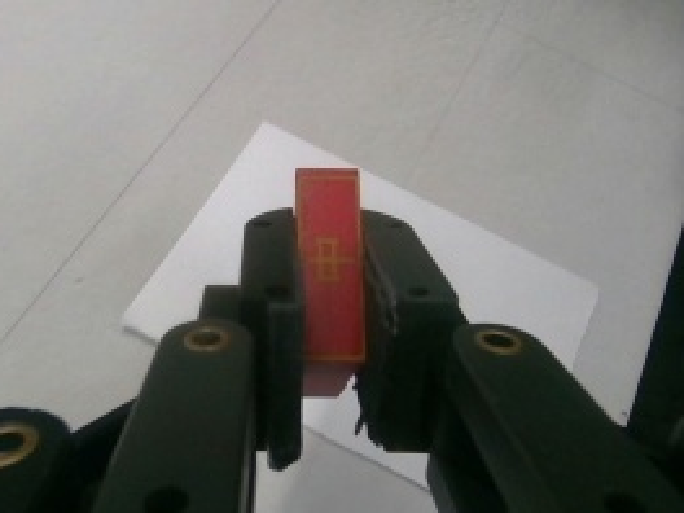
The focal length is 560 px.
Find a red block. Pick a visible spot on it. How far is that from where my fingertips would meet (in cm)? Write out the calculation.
Where the fingertips would meet: at (307, 286), depth ~ 10.8 cm
Red block: at (330, 268), depth ~ 10.5 cm
Forward = object depth - fingertip depth = 10.5 - 10.8 = -0.3 cm
Right of the fingertips ~ 0.4 cm
Down from the fingertips ~ -0.3 cm
Total distance = sqrt(forward**2 + right**2 + down**2) = sqrt((-0.3)**2 + 0.4**2 + (-0.3)**2) = 0.6 cm
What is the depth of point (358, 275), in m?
0.104
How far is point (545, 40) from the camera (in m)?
0.264
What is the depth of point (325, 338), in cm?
10.2
